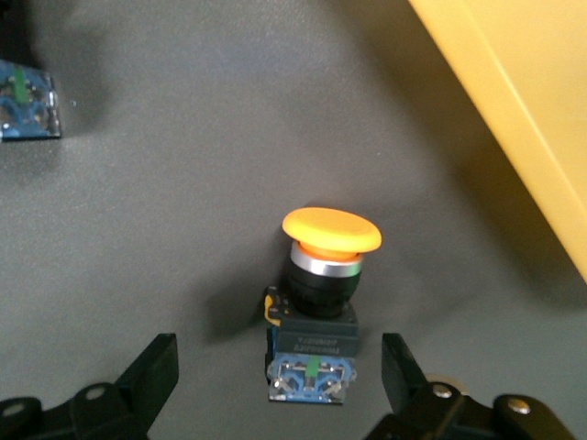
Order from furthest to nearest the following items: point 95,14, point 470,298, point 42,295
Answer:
point 470,298 → point 42,295 → point 95,14

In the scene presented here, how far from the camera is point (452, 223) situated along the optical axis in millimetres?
164

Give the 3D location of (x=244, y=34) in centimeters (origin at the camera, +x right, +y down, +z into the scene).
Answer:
(-2.0, -7.3, 13.7)

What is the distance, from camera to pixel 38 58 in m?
0.130

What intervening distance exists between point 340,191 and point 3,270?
14.6 centimetres

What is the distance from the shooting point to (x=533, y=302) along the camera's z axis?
0.179m

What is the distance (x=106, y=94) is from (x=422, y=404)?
15.2 cm

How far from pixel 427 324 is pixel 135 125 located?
16.2cm

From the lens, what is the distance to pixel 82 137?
13.8 cm

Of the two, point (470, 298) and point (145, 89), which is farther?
point (470, 298)

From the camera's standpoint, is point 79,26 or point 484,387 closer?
point 79,26

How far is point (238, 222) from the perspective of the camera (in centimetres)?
15.4

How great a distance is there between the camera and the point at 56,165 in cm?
14.0

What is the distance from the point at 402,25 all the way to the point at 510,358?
0.174m

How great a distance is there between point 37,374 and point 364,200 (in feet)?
0.549

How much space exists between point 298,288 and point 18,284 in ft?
0.390

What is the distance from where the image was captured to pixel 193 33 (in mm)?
135

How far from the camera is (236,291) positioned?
0.161 m

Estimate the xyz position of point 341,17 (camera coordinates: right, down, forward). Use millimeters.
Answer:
(18, -80, 138)

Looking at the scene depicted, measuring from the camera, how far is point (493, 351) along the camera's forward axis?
0.184m

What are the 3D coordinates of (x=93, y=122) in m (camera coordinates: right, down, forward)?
(-0.079, -0.039, 0.138)

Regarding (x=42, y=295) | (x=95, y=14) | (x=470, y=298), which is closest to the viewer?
(x=95, y=14)
